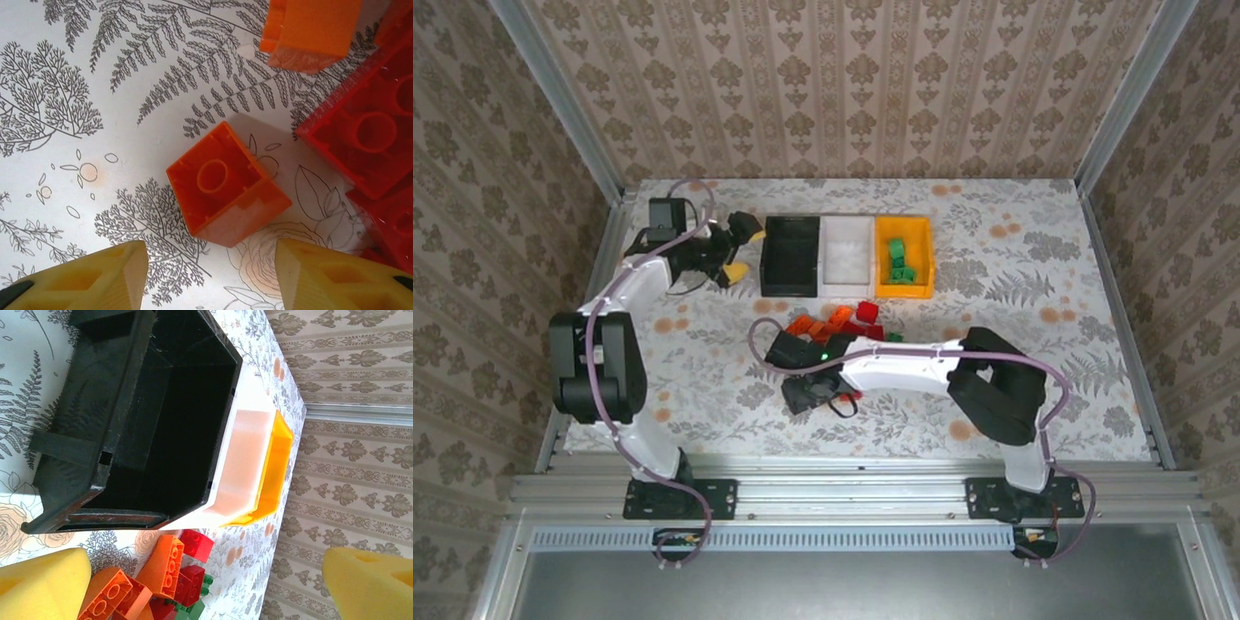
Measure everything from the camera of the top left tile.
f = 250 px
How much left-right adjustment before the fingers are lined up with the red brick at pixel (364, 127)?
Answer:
right by 5.5 centimeters
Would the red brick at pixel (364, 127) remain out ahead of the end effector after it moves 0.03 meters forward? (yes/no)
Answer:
no
